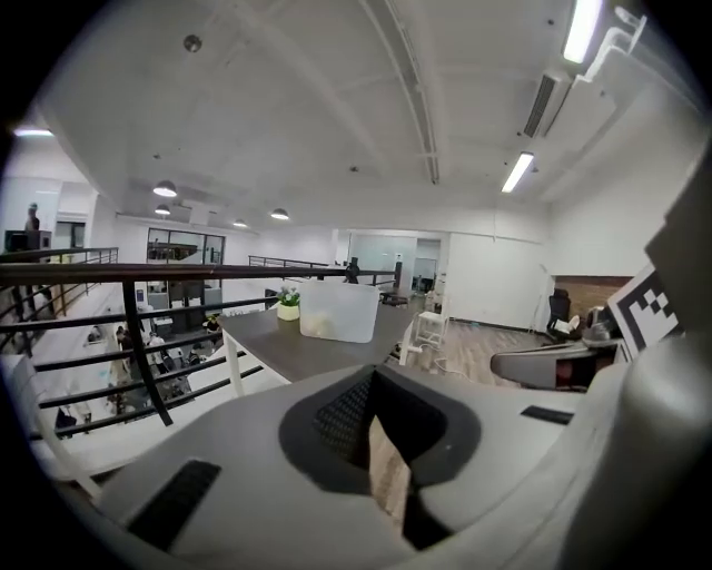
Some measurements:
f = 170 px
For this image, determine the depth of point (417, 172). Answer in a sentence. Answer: Point (417, 172) sits 349.4cm from the camera.
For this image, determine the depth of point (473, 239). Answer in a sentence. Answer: Point (473, 239) sits 356.9cm from the camera.
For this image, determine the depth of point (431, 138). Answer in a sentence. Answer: Point (431, 138) sits 209.5cm from the camera.
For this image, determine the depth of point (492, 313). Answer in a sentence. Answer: Point (492, 313) sits 343.1cm from the camera.
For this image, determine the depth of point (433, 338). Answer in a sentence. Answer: Point (433, 338) sits 251.7cm from the camera.
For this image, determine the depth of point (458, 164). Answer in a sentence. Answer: Point (458, 164) sits 282.9cm from the camera.
